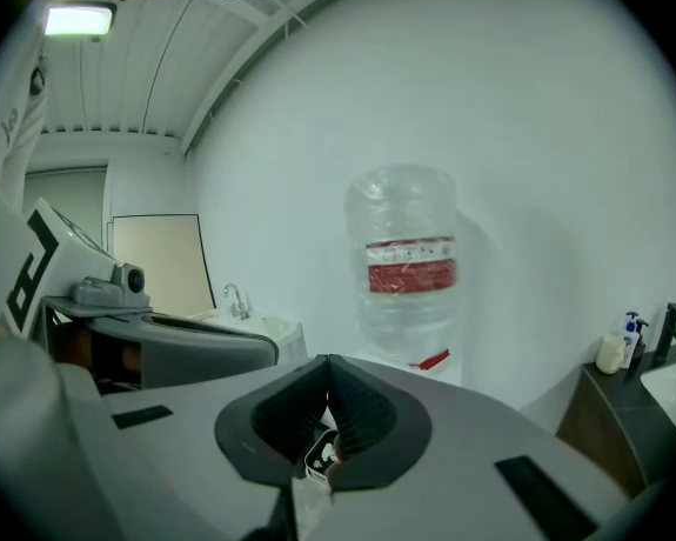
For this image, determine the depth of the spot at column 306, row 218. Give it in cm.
76.3

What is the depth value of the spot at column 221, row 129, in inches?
44.4

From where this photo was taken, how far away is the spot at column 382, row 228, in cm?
33.9

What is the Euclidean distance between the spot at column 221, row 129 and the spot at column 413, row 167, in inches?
69.5

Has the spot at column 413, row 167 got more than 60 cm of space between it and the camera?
No

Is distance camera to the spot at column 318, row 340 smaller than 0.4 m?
No

